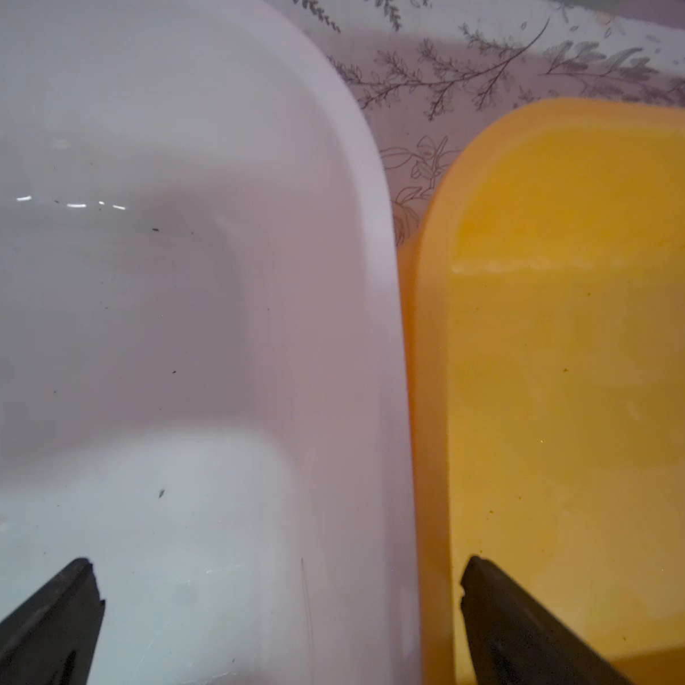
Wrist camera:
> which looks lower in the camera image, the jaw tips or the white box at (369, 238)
The jaw tips.
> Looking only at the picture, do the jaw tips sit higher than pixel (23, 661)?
Yes.
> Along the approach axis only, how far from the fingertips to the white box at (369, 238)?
23 millimeters.
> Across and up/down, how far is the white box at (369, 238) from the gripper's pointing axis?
Right 18 millimeters, then up 71 millimeters.
